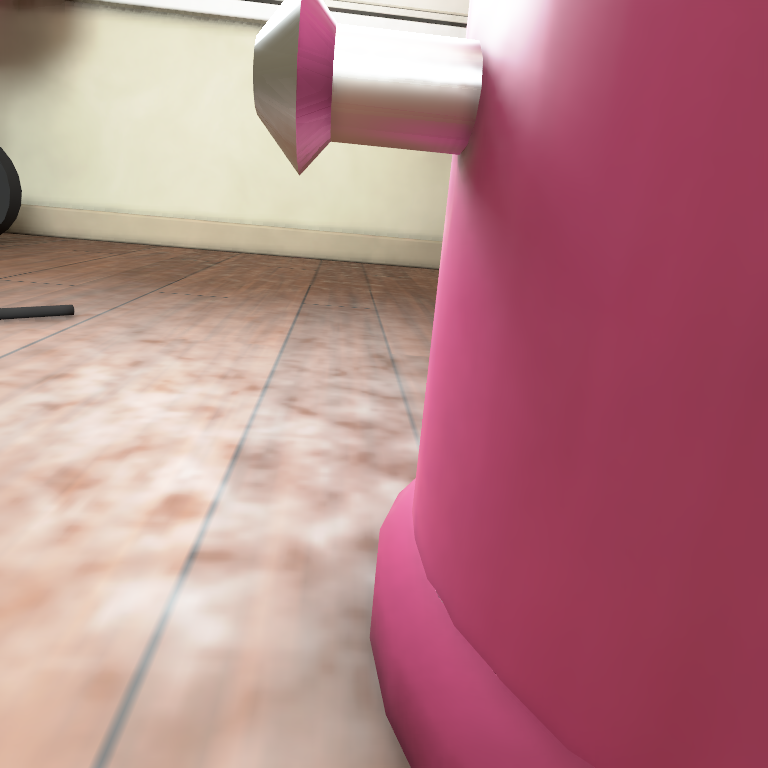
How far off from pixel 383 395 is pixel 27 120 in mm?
1966

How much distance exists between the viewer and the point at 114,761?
0.638ft

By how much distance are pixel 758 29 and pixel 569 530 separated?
0.366ft

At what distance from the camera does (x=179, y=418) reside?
497 millimetres

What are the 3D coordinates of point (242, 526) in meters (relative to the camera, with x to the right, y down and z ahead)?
(-0.082, 0.082, 0.341)

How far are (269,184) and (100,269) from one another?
0.851 m

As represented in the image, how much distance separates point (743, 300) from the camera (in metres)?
0.113

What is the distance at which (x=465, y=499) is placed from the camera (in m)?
0.192

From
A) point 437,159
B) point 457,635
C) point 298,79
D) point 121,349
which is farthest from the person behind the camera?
point 437,159

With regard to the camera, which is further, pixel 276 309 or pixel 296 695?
pixel 276 309

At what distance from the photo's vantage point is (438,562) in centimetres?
21.4

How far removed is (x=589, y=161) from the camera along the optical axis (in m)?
0.137

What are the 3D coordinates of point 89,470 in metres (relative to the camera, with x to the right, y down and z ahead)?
(-0.195, 0.057, 0.392)

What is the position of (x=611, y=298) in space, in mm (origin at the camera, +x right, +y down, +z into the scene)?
(52, -19, 135)

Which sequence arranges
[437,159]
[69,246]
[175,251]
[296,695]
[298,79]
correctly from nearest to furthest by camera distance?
1. [298,79]
2. [296,695]
3. [69,246]
4. [175,251]
5. [437,159]

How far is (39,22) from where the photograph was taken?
6.097 feet

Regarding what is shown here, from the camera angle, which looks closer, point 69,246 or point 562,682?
point 562,682

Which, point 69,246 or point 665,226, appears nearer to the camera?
point 665,226

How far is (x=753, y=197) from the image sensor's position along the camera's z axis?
0.359 ft

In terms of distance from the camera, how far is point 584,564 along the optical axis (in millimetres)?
147

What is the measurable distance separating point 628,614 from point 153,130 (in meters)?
2.195

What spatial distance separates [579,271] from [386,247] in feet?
6.577

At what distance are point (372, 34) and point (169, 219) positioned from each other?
6.648 feet
